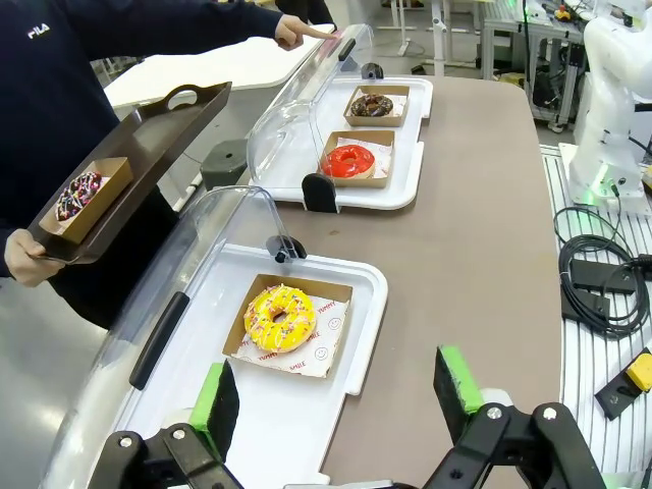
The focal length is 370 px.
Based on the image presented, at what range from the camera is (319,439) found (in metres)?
0.377

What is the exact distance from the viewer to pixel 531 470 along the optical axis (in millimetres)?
84

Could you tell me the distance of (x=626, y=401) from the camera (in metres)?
0.420

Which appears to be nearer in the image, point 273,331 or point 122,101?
point 273,331

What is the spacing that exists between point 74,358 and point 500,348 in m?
2.029

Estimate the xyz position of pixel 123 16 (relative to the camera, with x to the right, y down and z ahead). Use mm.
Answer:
(-362, -418, 499)

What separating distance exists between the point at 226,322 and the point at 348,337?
0.588ft

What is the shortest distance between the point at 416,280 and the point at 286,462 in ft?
0.969

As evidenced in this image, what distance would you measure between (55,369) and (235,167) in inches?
59.34

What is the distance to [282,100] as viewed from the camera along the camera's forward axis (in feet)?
1.815

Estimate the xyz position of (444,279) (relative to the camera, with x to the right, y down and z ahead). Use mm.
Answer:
(168, 43, 499)

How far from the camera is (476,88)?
81.8 cm

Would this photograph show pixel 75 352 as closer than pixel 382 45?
Yes

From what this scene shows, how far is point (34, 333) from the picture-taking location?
1769 mm

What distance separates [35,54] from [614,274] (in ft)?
3.641

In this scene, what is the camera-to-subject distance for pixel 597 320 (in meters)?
0.522

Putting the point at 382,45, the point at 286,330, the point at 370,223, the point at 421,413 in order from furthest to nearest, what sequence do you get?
1. the point at 382,45
2. the point at 370,223
3. the point at 286,330
4. the point at 421,413

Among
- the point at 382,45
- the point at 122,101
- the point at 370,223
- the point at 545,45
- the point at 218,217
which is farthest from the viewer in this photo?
the point at 382,45

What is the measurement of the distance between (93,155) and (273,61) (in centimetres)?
81.7

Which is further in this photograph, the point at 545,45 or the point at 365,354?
the point at 545,45

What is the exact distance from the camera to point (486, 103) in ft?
2.525

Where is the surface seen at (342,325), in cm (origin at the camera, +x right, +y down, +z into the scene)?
(2.3, 9.7, 46.0)

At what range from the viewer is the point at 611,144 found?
1.991 feet
